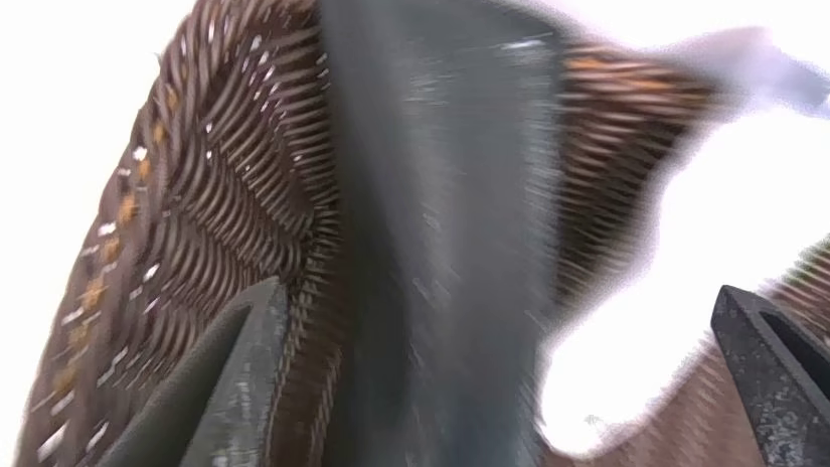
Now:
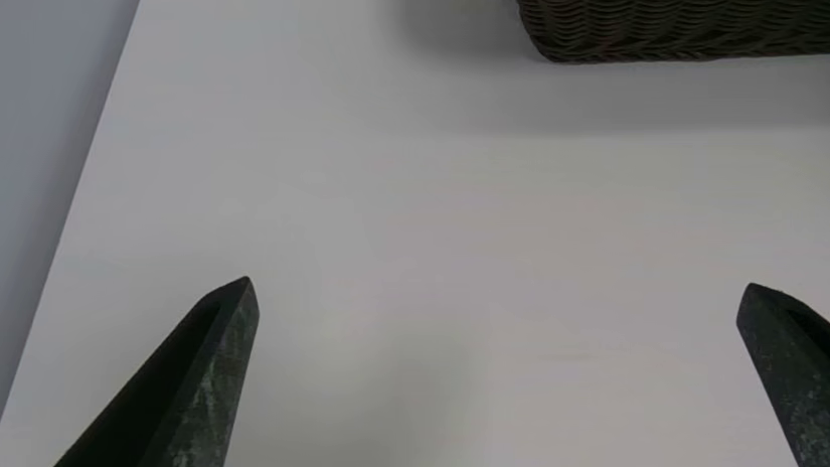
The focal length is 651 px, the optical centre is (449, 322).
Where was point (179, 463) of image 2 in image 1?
on the gripper
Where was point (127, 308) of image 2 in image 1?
out of view
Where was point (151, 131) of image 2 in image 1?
out of view
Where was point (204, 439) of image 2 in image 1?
on the gripper
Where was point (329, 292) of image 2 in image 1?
out of view
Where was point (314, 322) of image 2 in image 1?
out of view
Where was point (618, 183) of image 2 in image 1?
out of view
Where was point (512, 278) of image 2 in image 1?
out of view
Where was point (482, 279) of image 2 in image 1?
out of view
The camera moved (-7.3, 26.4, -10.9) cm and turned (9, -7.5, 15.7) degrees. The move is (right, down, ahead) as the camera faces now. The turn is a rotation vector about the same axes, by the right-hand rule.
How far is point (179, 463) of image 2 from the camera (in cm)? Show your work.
Same point in image 1: it moves with the camera, so can't triangulate
Depth ≈ 8.3 cm
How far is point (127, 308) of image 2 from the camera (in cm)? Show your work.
Same point in image 1: out of view, so can't triangulate
Depth ≈ 33.3 cm
